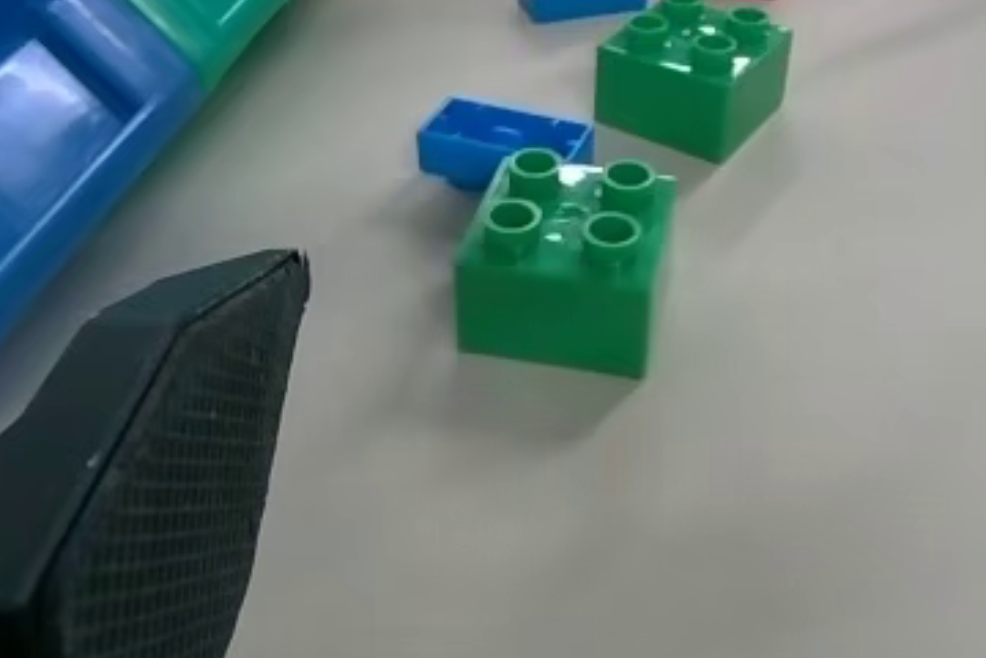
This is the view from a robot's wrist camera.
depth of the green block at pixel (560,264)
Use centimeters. approx. 17.8 cm
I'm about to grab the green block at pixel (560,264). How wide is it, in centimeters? approx. 3.4 cm
